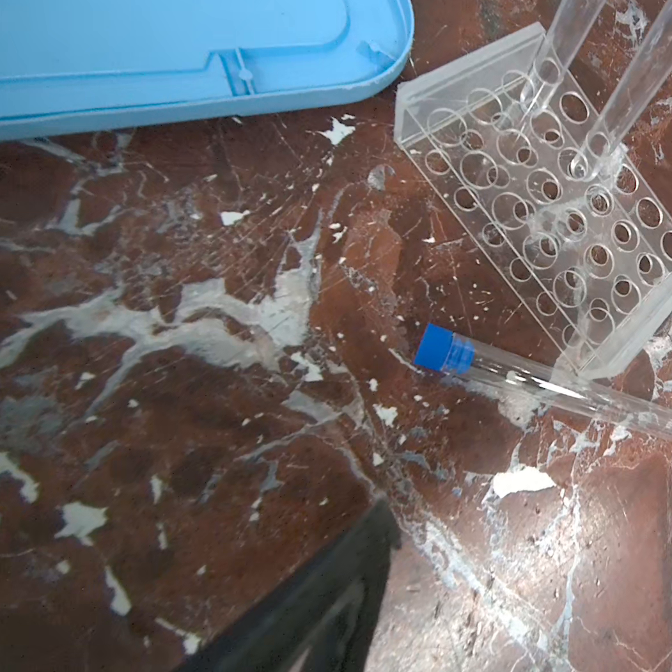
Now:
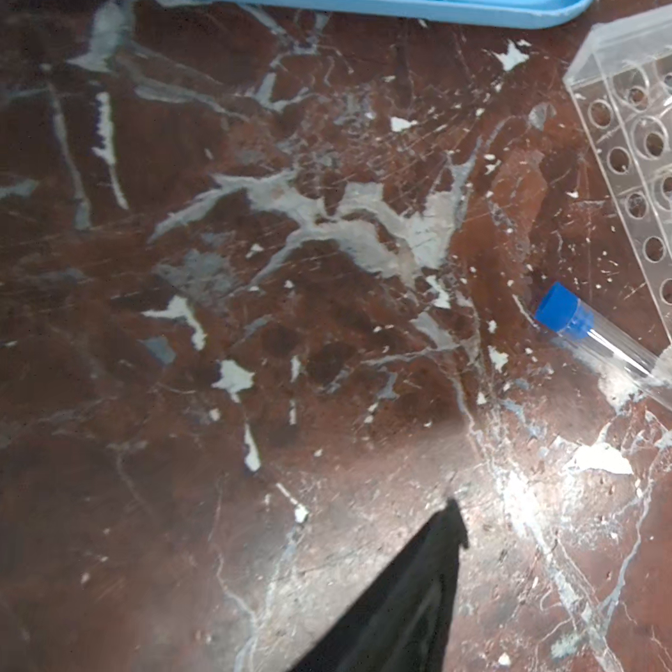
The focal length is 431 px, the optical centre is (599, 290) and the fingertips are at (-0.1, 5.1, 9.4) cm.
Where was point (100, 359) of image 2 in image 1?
out of view
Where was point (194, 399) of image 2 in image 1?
[33, 558]
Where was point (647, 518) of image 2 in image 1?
[580, 524]
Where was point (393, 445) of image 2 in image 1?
[288, 536]
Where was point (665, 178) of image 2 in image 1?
[515, 204]
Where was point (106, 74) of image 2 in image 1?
out of view
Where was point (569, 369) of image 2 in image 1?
[464, 403]
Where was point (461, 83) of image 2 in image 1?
[291, 165]
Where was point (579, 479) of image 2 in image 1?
[501, 507]
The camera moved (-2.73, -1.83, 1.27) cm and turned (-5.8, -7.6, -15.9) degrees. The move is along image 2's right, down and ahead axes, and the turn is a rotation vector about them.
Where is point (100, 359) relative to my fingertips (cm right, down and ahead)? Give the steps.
Same point in image 1: out of view, so can't triangulate
Depth: about 12.5 cm
Right of the camera = (x - centre x) * depth / focal length = (100 - 599) * 12.5 / 431 = -14.5 cm
Down from the camera = (y - centre y) * depth / focal length = (359 - 290) * 12.5 / 431 = 2.0 cm
Offset = (right, down, depth) - fingertips = (-14.5, 2.0, 12.5) - (-0.1, 5.1, 9.4) = (-14.4, -3.1, 3.1) cm
Is that point where the fingertips would close? no
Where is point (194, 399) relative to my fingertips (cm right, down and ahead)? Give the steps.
Same point in image 1: (33, 558)
Lens distortion: small, but non-square pixels can throw off triangulation
Depth: about 13.2 cm
Right of the camera: about -12.5 cm
Down from the camera: about 3.1 cm
Offset = (right, down, depth) - fingertips = (-12.5, 3.1, 13.2) - (-0.1, 5.1, 9.4) = (-12.4, -2.0, 3.8) cm
Is that point where the fingertips would close? no
